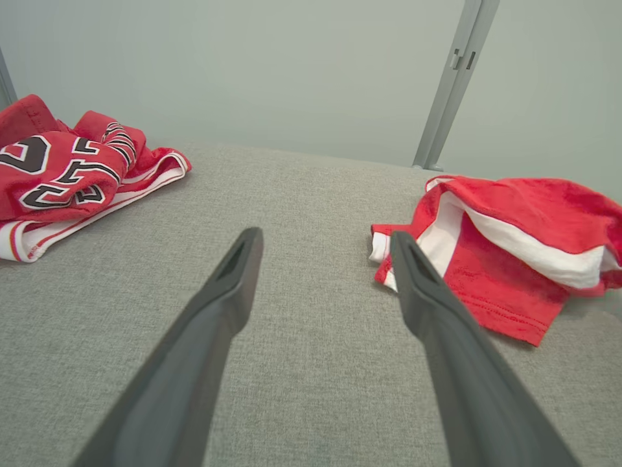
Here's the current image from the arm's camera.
Guess how far the point at column 225, row 449 is from the lens.
Answer: 16.0 centimeters
Guess how far the point at column 509, row 203 is from the lens.
Answer: 22.4 centimeters
Guess how far the point at column 371, row 335 is from the lens.
Answer: 21.4 centimeters
Guess how far the point at column 98, row 239 is from the lens.
Answer: 25.1 centimeters
Guess how far the point at column 313, row 60 is from the lens.
Answer: 61.3 centimeters
Guess how far the point at column 291, row 390 is from the lens.
Answer: 18.3 centimeters
Tell me the distance between the camera and the point at column 552, row 91.
Answer: 64.2 centimeters
